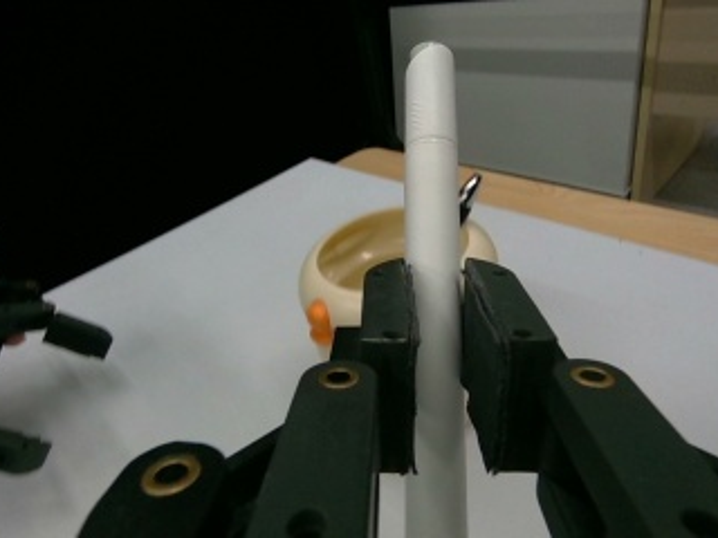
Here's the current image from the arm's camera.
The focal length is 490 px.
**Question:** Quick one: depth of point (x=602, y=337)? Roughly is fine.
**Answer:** 29 cm

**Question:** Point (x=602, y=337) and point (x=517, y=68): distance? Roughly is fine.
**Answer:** 135 cm

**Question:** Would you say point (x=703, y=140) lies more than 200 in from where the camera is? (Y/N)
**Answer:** N

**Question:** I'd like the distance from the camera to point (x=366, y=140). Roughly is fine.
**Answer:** 167 cm

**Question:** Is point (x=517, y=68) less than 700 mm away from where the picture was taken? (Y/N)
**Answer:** N

